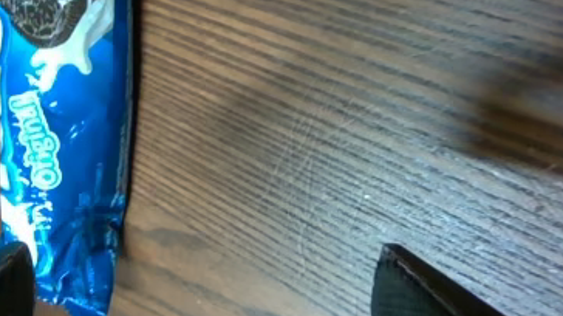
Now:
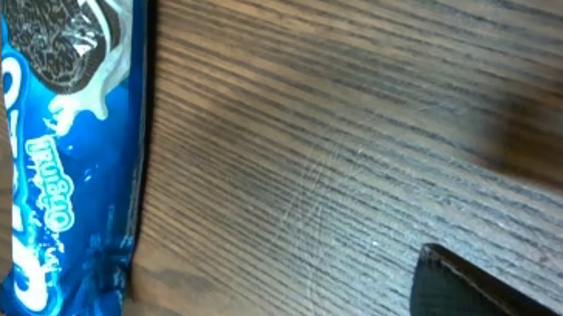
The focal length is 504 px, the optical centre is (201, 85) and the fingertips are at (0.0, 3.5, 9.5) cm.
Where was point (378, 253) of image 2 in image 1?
[369, 206]
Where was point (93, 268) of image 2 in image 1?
[83, 227]
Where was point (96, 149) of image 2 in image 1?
[81, 105]
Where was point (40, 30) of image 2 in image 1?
out of view
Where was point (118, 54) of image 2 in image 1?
[100, 6]
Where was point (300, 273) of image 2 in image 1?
[291, 228]
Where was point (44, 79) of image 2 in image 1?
[25, 33]
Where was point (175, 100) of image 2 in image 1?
[162, 55]
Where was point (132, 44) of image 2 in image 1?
out of view
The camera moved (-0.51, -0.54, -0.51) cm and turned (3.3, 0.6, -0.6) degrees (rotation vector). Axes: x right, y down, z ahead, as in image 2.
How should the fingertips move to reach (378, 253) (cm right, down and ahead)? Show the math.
Match in image 1: (369, 206)
Lens distortion: small
Corrected for the turn = (369, 206) rotated by (-3.3, -0.6, 0.6) degrees = (364, 238)
Parallax in y = 238 - 253 = -15 px
Pixels from centre = 238 - 85 = 153 px
Depth = (focal length * move down - pixels from centre * move ahead) / parallax = (504 * (-0.54) - 153 * (-0.51)) / (-15) = (-272.16 - (-78.03)) / (-15) = -194.13 / (-15) = 12.9 cm
Right of the camera = (x - centre x) * depth / focal length = (378 - 201) * 12.9 / 504 = 4.5 cm
Down from the camera = (y - centre y) * depth / focal length = (253 - 85) * 12.9 / 504 = 4.3 cm
Offset = (right, down, depth) - fingertips = (4.5, 4.3, 12.9) - (0.0, 3.5, 9.5) = (4.5, 0.8, 3.4) cm
Between the fingers? no
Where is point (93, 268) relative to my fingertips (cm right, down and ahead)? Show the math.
Match in image 1: (83, 227)
Lens distortion: small
Corrected for the turn = (83, 227) rotated by (-3.3, -0.6, 0.6) degrees = (74, 258)
Parallax in x = 74 - 93 = -19 px
Pixels from centre = 74 - 201 = -127 px
Depth = (focal length * move right - pixels from centre * move ahead) / parallax = (504 * (-0.51) - (-127) * (-0.51)) / (-19) = (-257.04 - 64.77) / (-19) = -321.81 / (-19) = 16.9 cm
Right of the camera = (x - centre x) * depth / focal length = (93 - 201) * 16.9 / 504 = -3.6 cm
Down from the camera = (y - centre y) * depth / focal length = (268 - 85) * 16.9 / 504 = 6.1 cm
Offset = (right, down, depth) - fingertips = (-3.6, 6.1, 16.9) - (0.0, 3.5, 9.5) = (-3.6, 2.6, 7.4) cm
Between the fingers? no
